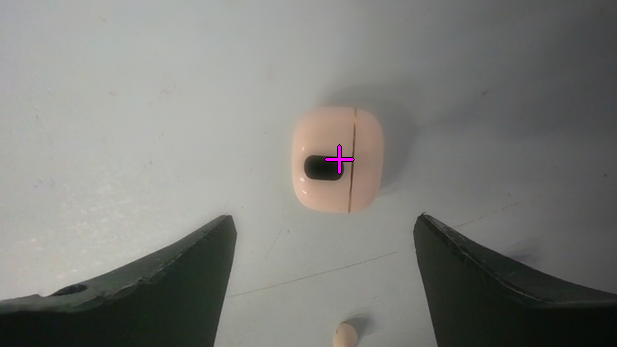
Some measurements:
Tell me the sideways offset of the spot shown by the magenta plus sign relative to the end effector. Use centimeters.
0.7 cm right.

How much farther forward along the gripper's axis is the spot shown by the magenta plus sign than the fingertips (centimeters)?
3.3 cm.

